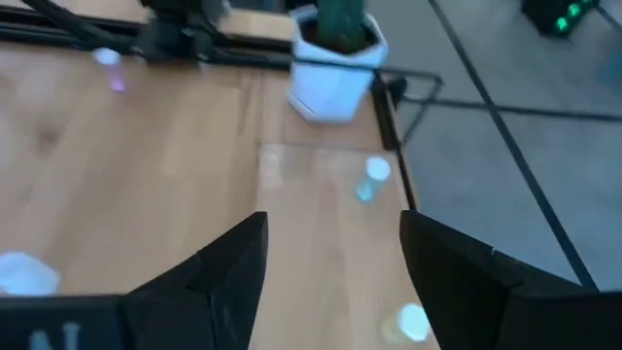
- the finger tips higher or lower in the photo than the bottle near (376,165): lower
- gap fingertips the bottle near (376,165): 26.0 cm
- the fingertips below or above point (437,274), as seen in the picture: above
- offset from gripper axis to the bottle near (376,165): right 6.5 cm / down 6.5 cm
